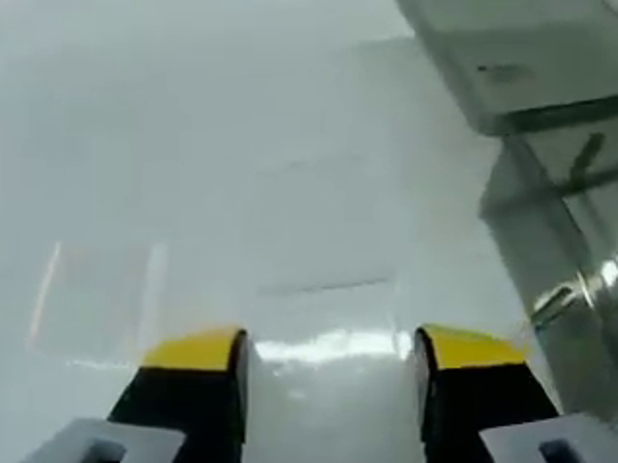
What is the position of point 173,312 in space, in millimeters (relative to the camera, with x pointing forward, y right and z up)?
(140, -48, -30)

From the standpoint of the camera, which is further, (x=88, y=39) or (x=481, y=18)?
(x=88, y=39)

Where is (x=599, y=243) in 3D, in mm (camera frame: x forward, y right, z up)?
(139, 119, -11)

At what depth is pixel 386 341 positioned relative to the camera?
131 millimetres

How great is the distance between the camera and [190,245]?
15.5cm

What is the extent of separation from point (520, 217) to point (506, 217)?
0.041 feet

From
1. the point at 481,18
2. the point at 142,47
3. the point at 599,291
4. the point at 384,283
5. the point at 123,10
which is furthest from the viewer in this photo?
the point at 123,10

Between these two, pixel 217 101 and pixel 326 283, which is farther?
pixel 217 101

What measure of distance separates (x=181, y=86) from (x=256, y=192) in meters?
0.088

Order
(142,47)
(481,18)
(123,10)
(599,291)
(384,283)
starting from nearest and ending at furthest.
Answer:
(599,291)
(384,283)
(481,18)
(142,47)
(123,10)

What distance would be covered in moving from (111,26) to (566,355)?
33.0 cm

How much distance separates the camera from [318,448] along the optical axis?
115 mm

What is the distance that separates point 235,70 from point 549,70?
0.528 feet

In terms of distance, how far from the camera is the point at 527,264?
4.99 inches

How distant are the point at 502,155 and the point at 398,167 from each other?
0.168ft

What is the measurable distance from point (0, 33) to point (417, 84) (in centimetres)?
37.8

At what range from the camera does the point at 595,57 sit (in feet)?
0.506

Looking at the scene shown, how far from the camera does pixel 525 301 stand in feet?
0.432

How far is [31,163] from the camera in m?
0.183

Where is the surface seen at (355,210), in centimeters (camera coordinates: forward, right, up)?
(15.8, 1.8, 0.8)

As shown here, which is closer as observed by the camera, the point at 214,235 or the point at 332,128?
the point at 214,235

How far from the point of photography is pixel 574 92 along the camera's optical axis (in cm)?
14.2

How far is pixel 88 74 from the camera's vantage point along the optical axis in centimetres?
22.1
